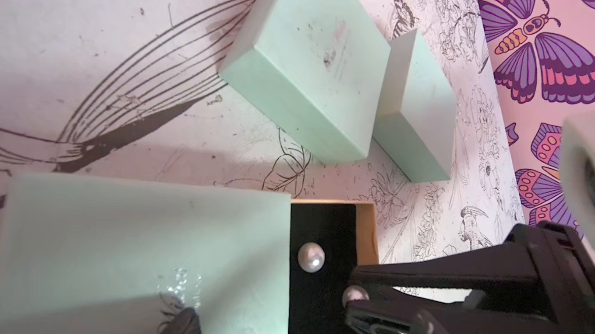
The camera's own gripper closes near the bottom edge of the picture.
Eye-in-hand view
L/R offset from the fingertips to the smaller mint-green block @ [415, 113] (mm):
85 right
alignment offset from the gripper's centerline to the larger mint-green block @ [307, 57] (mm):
1 right; 64 up
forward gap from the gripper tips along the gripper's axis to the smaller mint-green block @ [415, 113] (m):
0.158
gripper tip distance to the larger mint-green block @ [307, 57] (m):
0.116
